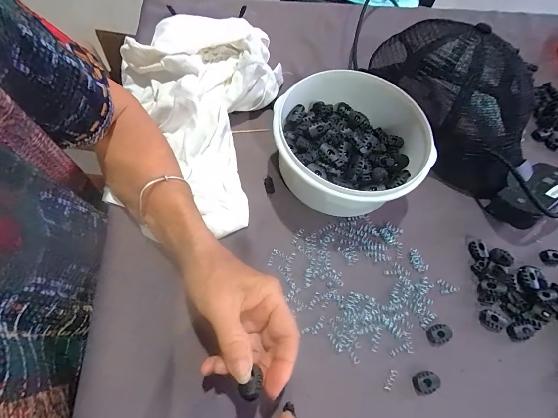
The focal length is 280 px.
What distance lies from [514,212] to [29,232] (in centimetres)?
46.1

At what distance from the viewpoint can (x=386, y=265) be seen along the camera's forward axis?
307 mm

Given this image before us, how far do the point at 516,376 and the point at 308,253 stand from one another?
23.0 centimetres

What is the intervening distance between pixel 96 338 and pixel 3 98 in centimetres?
20.4

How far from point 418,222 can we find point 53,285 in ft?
1.188

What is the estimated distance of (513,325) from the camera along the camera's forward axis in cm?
28.8

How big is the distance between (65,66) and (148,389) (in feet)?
0.905

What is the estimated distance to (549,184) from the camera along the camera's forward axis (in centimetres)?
33.1

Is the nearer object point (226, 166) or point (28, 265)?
point (28, 265)

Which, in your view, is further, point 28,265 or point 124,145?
point 124,145

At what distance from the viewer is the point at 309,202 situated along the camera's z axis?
0.319 m

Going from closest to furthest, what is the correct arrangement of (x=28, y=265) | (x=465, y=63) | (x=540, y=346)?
1. (x=28, y=265)
2. (x=540, y=346)
3. (x=465, y=63)

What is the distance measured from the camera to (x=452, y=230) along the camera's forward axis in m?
0.335

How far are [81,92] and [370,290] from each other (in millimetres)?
322

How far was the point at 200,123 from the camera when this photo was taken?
0.332 m

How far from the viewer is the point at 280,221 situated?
1.049 ft

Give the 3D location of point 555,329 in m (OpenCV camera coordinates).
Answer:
(0.285, 0.125, 0.293)

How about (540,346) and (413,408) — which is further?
(540,346)

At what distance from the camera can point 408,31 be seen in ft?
1.167

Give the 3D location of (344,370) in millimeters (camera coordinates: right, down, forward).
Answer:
(60, 149, 262)

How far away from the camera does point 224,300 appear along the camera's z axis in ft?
0.691

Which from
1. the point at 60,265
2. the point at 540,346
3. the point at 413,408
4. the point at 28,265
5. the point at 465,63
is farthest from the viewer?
the point at 465,63

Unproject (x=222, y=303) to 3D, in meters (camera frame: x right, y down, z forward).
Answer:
(-0.041, 0.070, 0.209)
